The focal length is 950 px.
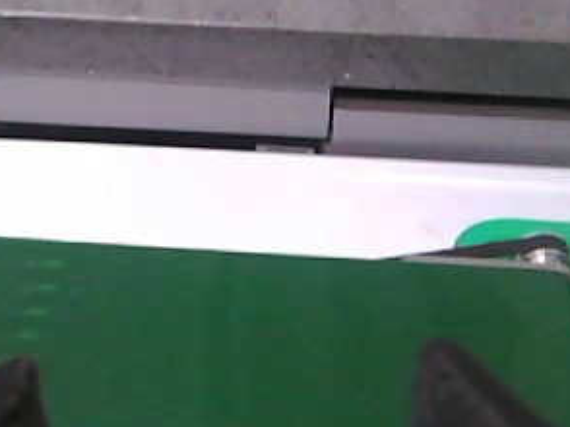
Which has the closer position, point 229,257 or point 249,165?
point 229,257

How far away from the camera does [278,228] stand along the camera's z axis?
566 mm

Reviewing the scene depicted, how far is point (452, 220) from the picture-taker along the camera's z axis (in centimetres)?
58.0

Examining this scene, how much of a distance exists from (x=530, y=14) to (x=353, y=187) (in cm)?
15.0

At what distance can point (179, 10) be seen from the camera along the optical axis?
0.573 metres

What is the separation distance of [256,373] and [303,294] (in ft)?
0.165

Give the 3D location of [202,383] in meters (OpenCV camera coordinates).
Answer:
(-0.033, 0.067, 0.383)

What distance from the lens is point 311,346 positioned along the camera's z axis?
0.401 m

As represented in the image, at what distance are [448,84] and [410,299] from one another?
20.2 centimetres

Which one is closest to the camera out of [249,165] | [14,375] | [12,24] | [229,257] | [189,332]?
[14,375]

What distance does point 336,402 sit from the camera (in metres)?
0.379

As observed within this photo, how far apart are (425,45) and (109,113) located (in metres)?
0.207

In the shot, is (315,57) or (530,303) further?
(315,57)

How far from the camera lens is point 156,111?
617mm

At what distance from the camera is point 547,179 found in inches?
24.34

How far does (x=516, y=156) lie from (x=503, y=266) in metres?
0.206

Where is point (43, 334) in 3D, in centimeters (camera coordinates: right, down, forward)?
(-10.1, 5.1, 39.8)

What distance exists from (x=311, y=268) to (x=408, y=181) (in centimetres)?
19.1

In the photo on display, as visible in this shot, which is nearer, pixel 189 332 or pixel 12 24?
pixel 189 332

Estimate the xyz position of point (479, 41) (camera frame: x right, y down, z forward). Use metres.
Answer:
(0.114, -0.101, 0.566)

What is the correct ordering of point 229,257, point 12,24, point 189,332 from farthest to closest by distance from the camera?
1. point 12,24
2. point 229,257
3. point 189,332

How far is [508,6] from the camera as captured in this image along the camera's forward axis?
1.955 ft

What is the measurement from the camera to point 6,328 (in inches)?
15.68
